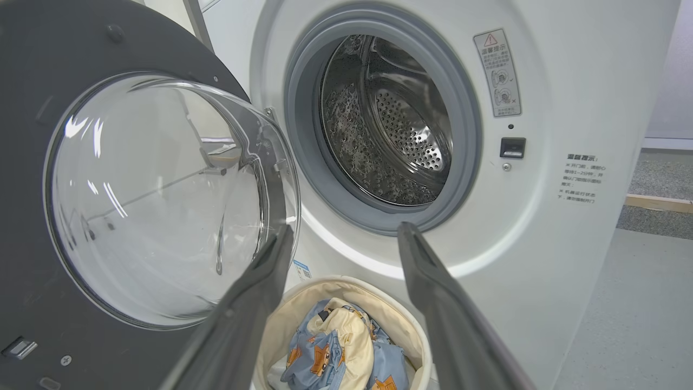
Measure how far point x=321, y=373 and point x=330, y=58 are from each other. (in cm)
Approx. 50.7 cm
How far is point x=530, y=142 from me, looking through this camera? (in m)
Approx. 0.268 m
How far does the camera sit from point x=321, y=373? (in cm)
Approx. 41.1 cm
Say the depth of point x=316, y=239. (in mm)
Approx. 604 mm
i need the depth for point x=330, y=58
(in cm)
Approx. 44.2 cm
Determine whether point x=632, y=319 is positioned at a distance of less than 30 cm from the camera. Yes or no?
No
